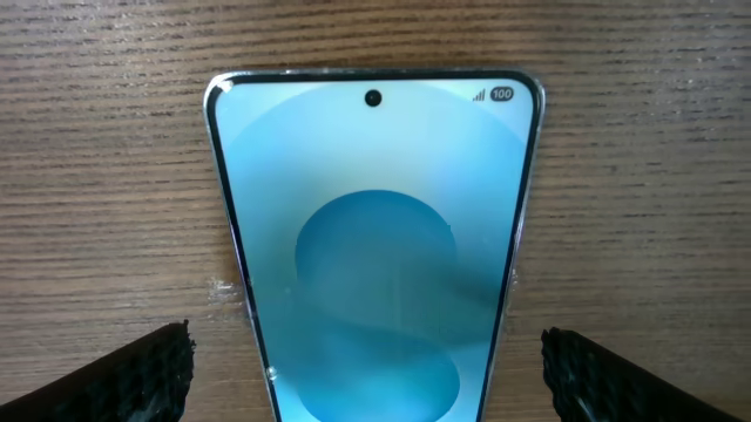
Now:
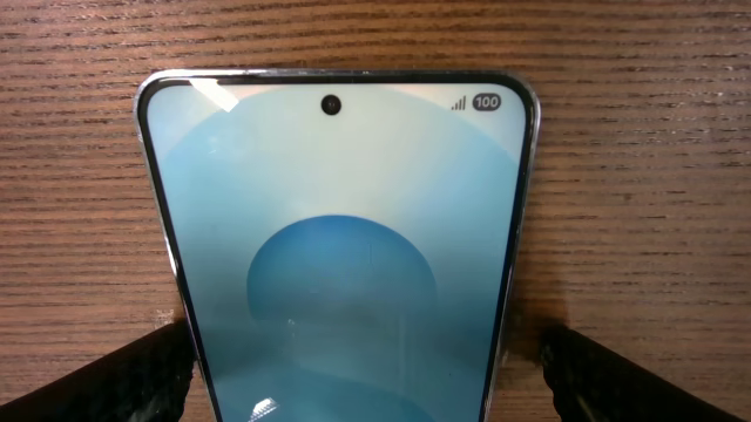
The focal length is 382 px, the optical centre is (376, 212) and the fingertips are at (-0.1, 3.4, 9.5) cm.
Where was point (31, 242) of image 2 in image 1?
[100, 220]
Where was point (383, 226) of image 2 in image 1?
[413, 198]
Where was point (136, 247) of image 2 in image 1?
[194, 223]
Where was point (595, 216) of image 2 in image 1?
[586, 185]
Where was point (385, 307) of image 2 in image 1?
[412, 266]
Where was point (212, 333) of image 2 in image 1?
[265, 296]
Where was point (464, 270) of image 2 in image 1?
[479, 233]
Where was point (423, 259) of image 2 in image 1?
[445, 224]
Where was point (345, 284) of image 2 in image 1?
[380, 248]
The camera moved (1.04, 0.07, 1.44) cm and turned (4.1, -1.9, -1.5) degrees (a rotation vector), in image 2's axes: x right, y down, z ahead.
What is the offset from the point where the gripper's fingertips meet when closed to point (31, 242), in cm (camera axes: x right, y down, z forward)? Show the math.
Match in image 1: (100, 220)
Lens distortion: small
Without the rotation = (100, 220) rotated by (-4.1, 1.9, 1.5) degrees = (117, 240)
Parallax in x = 117 - 31 = 86 px
Pixels from centre = 117 - 376 = -259 px
Depth = (focal length · move right - pixels from centre · move ahead) / parallax = (382 · 1.04 - (-259) · 1.44) / 86 = (397.28 - (-372.96)) / 86 = 770.24 / 86 = 9.0 cm
Right of the camera = (x - centre x) · depth / focal length = (31 - 376) · 9.0 / 382 = -8.1 cm
Down from the camera = (y - centre y) · depth / focal length = (242 - 212) · 9.0 / 382 = 0.7 cm
From the fingertips = (right, down, depth) - fingertips = (-8.1, 0.7, 9.0) - (-0.1, 3.4, 9.5) = (-8.0, -2.7, -0.5) cm
Would closing now pinch that exact spot? no
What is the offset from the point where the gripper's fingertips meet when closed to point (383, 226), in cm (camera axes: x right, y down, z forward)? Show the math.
Match in image 1: (413, 198)
Lens distortion: small
Without the rotation = (413, 198) rotated by (-4.1, 1.9, 1.5) degrees = (426, 226)
Parallax in x = 426 - 383 = 43 px
Pixels from centre = 426 - 376 = 50 px
Depth = (focal length · move right - pixels from centre · move ahead) / parallax = (382 · 1.04 - 50 · 1.44) / 43 = (397.28 - 72) / 43 = 325.28 / 43 = 7.6 cm
Right of the camera = (x - centre x) · depth / focal length = (383 - 376) · 7.6 / 382 = 0.1 cm
Down from the camera = (y - centre y) · depth / focal length = (226 - 212) · 7.6 / 382 = 0.3 cm
From the fingertips = (right, down, depth) - fingertips = (0.1, 0.3, 7.6) - (-0.1, 3.4, 9.5) = (0.2, -3.1, -1.9) cm
Would closing now pinch that exact spot? no
